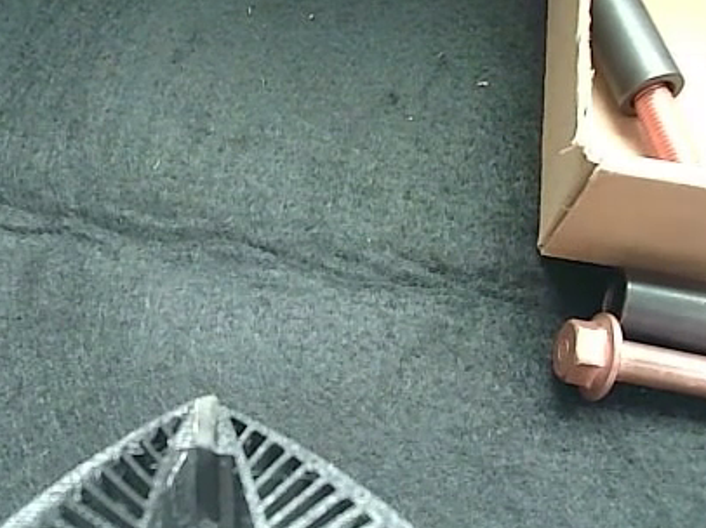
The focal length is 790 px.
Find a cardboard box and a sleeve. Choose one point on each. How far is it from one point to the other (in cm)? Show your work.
Cardboard box: at (705, 217), depth ≈ 17.3 cm
Sleeve: at (696, 318), depth ≈ 18.1 cm
Offset in the image plane ≈ 2.2 cm
Depth offset = 18.1 - 17.3 = 0.8 cm
Distance = √(offset in the image plane² + depth offset²) = √(2.2² + 0.8²) = 2.3 cm
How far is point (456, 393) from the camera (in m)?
0.18
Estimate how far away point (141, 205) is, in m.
0.20
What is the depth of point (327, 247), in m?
0.19
